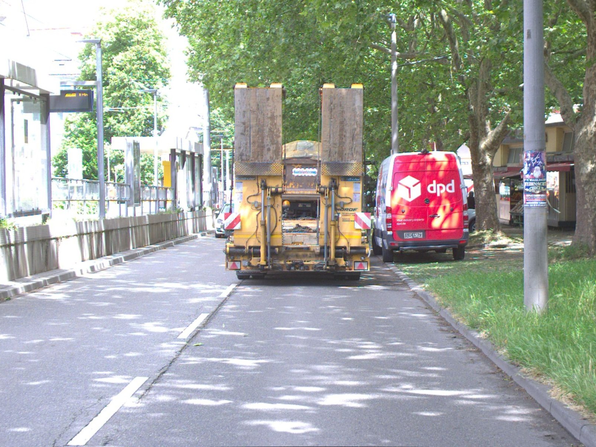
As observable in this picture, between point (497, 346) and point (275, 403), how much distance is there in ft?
10.5

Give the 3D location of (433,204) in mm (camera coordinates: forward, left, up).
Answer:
(29560, -3146, 442)

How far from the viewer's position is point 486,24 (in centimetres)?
3873

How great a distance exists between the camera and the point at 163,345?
13457mm

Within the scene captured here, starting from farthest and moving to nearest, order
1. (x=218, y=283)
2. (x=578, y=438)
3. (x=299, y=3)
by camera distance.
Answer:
1. (x=299, y=3)
2. (x=218, y=283)
3. (x=578, y=438)

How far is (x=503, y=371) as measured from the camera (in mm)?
11480

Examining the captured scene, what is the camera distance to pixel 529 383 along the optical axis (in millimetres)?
10297

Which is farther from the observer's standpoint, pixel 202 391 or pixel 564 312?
pixel 564 312

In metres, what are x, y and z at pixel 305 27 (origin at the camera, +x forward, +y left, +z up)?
(35.11, -0.21, 5.35)

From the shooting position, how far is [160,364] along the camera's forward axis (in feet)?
39.3

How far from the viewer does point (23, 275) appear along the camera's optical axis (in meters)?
20.8

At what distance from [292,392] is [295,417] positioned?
1.30 m

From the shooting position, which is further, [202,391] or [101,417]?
[202,391]

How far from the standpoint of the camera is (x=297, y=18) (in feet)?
110

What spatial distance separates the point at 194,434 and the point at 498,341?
5.27 m

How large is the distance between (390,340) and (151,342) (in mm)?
2639

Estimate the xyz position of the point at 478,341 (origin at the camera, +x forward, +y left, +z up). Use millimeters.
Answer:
(13883, -1964, -1271)

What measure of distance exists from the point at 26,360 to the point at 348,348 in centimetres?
331

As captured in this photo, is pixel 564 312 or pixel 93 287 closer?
pixel 564 312

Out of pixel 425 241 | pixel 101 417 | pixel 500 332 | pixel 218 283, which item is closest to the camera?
pixel 101 417

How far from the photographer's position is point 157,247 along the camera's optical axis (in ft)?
116

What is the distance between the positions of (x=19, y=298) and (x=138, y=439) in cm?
1076

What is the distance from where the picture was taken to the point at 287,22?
33353 mm
